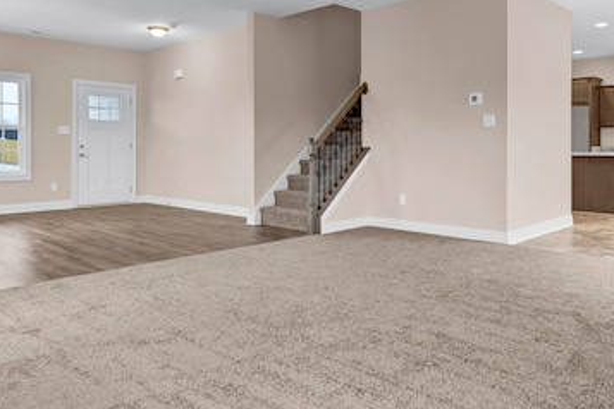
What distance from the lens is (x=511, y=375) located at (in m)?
2.38

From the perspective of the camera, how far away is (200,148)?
27.1 feet

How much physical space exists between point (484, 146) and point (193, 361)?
3919 mm

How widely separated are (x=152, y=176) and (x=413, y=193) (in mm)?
5022

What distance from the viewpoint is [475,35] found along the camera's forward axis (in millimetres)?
5366

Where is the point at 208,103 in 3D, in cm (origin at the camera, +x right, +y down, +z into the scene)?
(-148, -155, 806)

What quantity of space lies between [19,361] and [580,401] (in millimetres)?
2421

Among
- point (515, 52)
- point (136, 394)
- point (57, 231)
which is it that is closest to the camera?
point (136, 394)

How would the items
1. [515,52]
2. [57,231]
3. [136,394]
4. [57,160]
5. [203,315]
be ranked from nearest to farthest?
[136,394]
[203,315]
[515,52]
[57,231]
[57,160]

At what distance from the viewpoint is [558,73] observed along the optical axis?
6.13 m

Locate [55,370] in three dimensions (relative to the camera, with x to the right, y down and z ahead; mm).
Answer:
(-1103, 715, 2496)

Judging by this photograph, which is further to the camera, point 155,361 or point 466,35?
point 466,35

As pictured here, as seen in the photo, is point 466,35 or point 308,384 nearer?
point 308,384

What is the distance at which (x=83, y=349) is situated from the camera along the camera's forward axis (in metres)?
2.73

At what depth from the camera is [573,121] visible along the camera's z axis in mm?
9360

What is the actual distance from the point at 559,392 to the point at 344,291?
1.68 m

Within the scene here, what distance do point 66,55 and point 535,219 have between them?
7.24m

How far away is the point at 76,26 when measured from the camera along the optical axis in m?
7.35

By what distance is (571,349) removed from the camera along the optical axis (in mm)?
2651

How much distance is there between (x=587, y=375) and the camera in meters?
2.37

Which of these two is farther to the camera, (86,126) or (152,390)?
(86,126)

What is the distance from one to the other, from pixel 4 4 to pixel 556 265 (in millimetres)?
6573

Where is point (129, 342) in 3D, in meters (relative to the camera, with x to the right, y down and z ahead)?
(-0.88, 0.68, 2.81)
